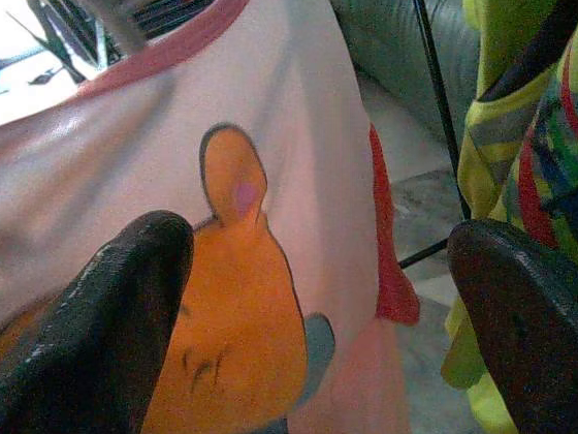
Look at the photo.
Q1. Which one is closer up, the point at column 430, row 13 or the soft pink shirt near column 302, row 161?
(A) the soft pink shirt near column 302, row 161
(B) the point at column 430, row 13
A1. (A)

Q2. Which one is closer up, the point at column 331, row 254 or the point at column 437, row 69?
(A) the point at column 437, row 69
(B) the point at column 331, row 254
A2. (B)

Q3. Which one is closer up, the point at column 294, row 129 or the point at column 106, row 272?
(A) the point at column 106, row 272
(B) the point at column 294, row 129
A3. (A)

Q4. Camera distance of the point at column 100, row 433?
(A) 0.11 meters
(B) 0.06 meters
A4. (B)

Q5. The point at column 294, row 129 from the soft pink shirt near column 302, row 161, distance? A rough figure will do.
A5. 0.02 meters

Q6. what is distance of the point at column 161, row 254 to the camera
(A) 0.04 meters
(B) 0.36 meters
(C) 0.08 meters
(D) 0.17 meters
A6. (C)

